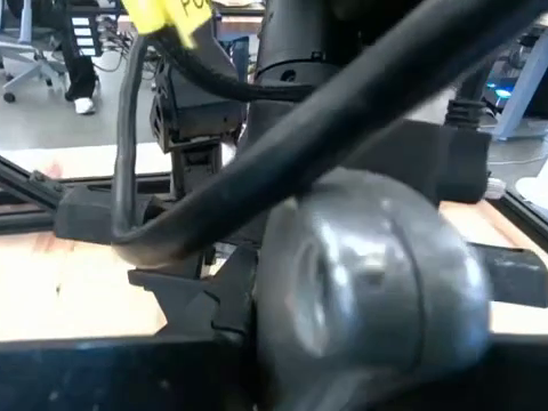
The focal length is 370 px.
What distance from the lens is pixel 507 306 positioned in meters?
0.35

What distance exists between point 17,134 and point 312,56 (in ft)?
7.76

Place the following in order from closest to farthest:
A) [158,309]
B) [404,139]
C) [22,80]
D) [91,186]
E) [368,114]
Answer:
1. [368,114]
2. [404,139]
3. [158,309]
4. [91,186]
5. [22,80]

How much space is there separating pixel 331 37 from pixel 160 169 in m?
0.39

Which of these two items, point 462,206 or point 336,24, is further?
point 462,206

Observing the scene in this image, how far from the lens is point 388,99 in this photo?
0.170ft

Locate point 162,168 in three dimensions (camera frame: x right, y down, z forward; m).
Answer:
(-0.151, -0.050, 0.493)

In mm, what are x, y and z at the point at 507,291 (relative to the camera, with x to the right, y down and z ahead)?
(86, 32, 141)

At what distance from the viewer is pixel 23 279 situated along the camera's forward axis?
1.083 ft

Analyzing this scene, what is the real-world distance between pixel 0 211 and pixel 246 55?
1.86 metres

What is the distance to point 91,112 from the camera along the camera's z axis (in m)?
2.27

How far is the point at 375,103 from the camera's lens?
0.05m

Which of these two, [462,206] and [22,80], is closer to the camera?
[462,206]

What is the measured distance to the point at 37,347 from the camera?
0.03 meters

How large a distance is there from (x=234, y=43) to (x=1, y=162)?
1.80 metres

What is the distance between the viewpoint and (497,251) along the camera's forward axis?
0.475 feet

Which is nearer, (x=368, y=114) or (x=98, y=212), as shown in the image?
(x=368, y=114)

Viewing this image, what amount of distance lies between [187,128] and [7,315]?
0.740ft

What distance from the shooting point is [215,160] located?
1.303 ft

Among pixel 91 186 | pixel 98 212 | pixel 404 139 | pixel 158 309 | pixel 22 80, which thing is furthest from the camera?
pixel 22 80

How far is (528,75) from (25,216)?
2.63 metres

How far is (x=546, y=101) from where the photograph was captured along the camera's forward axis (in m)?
2.54

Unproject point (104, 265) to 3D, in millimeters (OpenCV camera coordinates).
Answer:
(-165, 58, 353)
